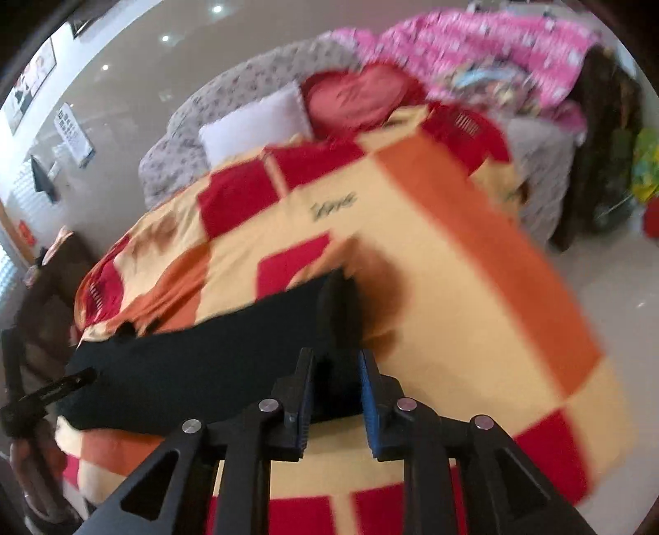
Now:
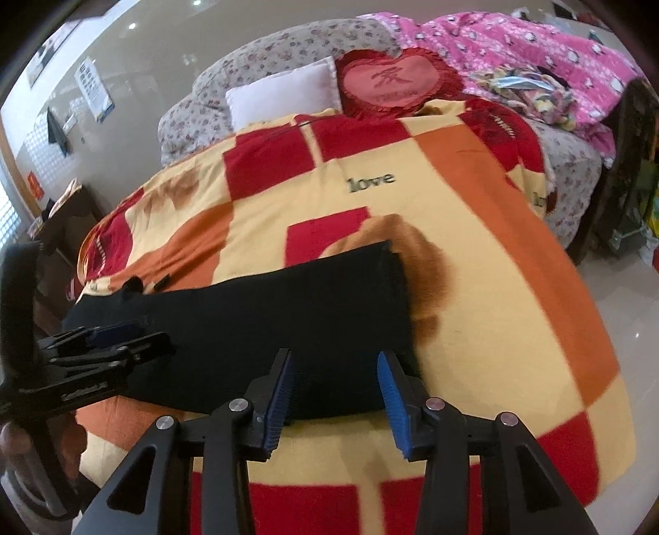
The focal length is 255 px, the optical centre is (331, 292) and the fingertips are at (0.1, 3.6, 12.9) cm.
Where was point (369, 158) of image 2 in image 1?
[331, 182]
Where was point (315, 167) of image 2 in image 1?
[281, 198]
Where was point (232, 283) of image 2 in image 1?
[213, 318]
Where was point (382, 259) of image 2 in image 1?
[339, 284]
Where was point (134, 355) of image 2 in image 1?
[130, 393]
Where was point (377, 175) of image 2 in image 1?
[339, 196]
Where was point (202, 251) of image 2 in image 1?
[186, 291]
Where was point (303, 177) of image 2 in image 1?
[271, 209]
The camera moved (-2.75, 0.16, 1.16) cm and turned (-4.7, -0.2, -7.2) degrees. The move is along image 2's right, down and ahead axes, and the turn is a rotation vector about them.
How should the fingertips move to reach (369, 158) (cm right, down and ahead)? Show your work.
Match in image 1: (331, 182)
Lens distortion: too large to triangulate
Depth ≈ 28.7 cm
Right of the camera ≈ 4.9 cm
Down from the camera ≈ -16.8 cm
From the fingertips = (right, down, depth) − fingertips = (4.9, -16.8, 28.7) − (0.1, 3.6, 12.9) = (4.8, -20.4, 15.8) cm
Is that point where the fingertips would close? no
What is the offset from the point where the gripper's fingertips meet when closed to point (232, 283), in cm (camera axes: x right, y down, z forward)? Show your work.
Match in image 1: (213, 318)
Lens distortion: too large to triangulate
Depth ≈ 20.6 cm
Right of the camera ≈ -8.5 cm
Down from the camera ≈ -0.7 cm
From the fingertips = (right, down, depth) − fingertips = (-8.5, -0.7, 20.6) − (0.1, 3.6, 12.9) = (-8.6, -4.3, 7.7) cm
Is that point where the fingertips would close? no
